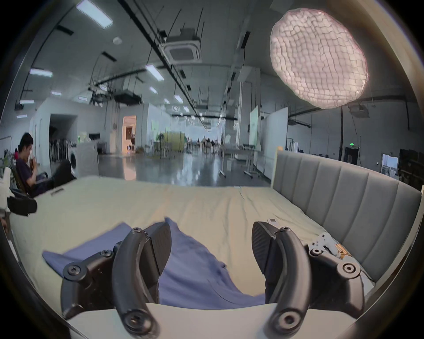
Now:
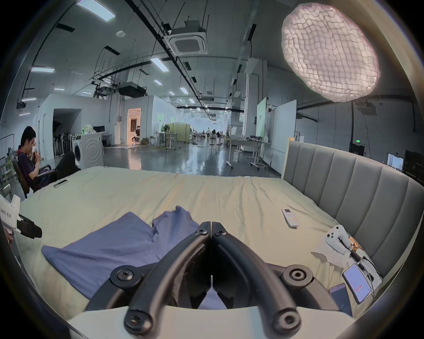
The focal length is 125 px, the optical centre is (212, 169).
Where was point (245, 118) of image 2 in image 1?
[239, 126]
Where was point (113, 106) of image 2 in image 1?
[108, 113]
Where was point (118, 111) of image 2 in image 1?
[114, 118]
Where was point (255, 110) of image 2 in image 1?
[248, 118]
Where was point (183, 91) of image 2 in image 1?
[177, 99]
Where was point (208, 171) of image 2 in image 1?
[202, 180]
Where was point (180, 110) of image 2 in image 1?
[175, 119]
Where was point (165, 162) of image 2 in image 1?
[160, 171]
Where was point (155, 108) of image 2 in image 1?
[150, 117]
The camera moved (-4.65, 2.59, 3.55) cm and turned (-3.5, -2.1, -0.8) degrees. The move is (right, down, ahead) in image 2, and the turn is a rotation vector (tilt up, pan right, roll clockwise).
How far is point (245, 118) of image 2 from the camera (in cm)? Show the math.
In image 1: (239, 126)
Lens distortion: small
With the camera's turn undone = (239, 126) rotated by (3.5, 2.1, 0.8) degrees = (245, 117)
Shift in y = 117 - 118 = -1 px, too small to triangulate
Depth ≈ 548.9 cm
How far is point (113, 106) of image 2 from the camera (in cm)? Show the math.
In image 1: (108, 113)
Lens distortion: too large to triangulate
Depth ≈ 514.1 cm
